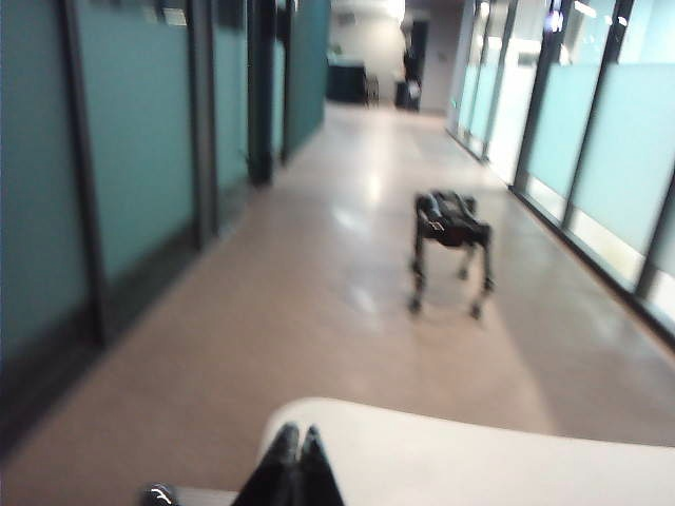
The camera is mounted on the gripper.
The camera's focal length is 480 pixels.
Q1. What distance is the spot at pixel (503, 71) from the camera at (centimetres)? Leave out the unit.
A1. 553.5

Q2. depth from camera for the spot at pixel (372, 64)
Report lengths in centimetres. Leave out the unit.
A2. 689.5

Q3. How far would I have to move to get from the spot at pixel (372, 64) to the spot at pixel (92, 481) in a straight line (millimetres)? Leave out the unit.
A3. 6611

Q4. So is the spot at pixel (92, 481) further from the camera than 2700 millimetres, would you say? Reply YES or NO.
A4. NO.

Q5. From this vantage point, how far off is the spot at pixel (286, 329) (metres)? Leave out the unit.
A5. 2.072

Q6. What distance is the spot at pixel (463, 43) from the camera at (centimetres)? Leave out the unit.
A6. 660.5

